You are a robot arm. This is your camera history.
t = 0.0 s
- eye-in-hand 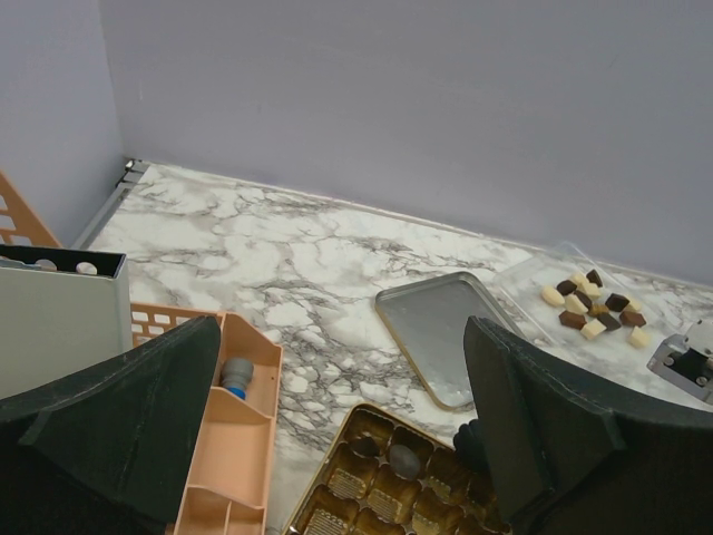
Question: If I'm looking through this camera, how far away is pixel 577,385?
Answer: 8.6 cm.

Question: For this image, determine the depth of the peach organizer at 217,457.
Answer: 39.6 cm.

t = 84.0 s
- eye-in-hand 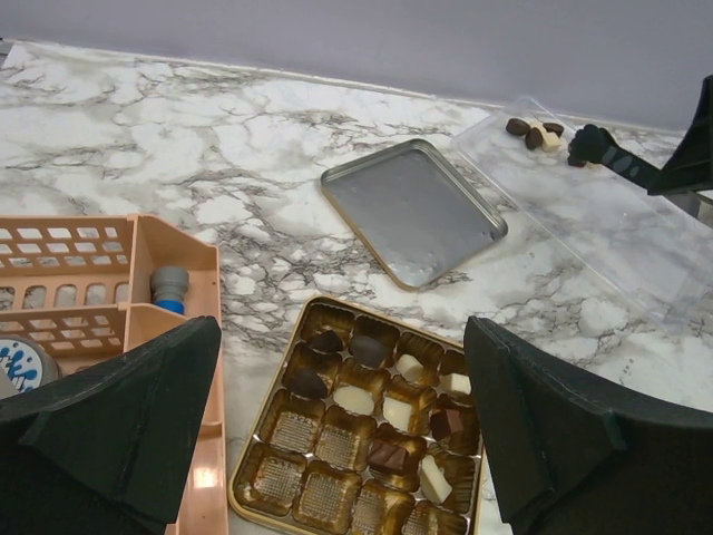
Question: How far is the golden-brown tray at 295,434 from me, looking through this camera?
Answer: 36.4 cm.

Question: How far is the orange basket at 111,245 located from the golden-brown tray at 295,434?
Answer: 22.6 cm.

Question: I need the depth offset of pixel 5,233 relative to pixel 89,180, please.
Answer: -12.1 cm.

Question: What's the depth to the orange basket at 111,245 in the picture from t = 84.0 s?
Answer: 37.4 cm.

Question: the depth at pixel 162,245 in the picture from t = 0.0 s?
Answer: 58.6 cm.

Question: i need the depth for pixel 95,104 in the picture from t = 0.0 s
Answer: 59.3 cm.

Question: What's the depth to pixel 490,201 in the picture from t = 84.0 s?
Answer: 59.1 cm.

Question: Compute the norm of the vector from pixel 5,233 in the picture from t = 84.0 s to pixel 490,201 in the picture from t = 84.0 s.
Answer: 52.6 cm.

